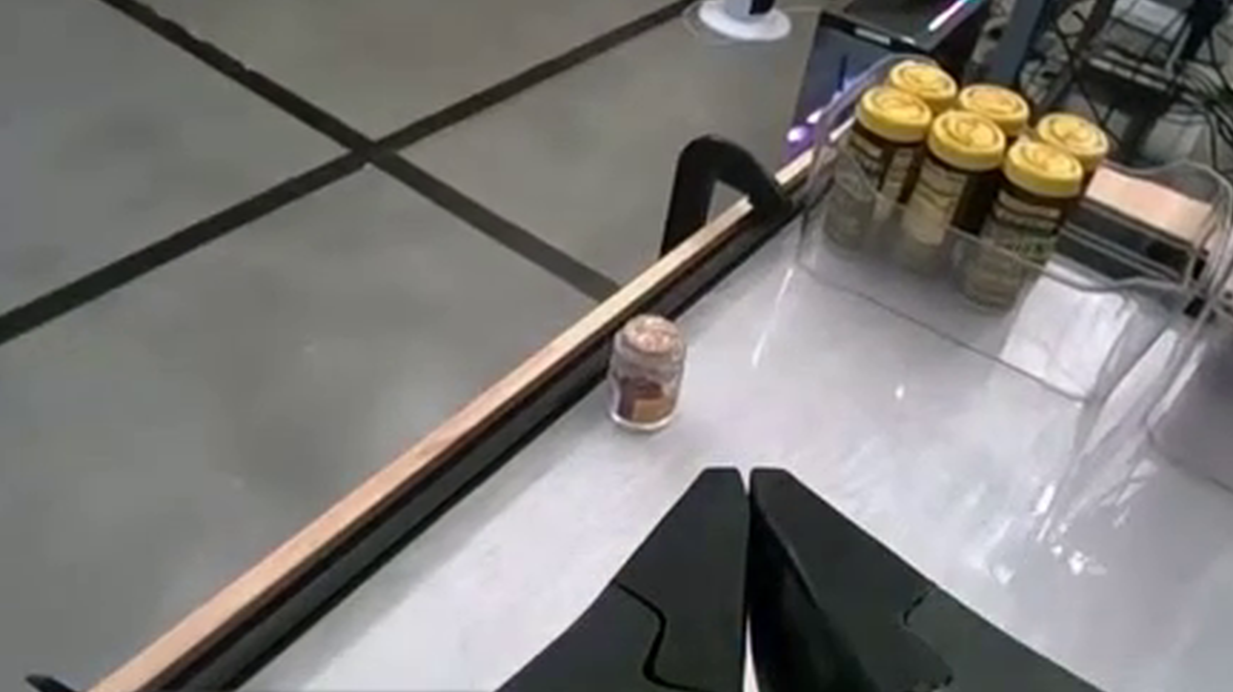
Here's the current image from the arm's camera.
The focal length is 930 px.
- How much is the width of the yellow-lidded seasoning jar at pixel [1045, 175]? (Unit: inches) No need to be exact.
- approx. 2 in
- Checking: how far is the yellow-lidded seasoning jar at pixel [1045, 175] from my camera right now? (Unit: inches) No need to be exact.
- approx. 23 in
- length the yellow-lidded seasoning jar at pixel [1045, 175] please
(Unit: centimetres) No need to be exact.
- approx. 11 cm
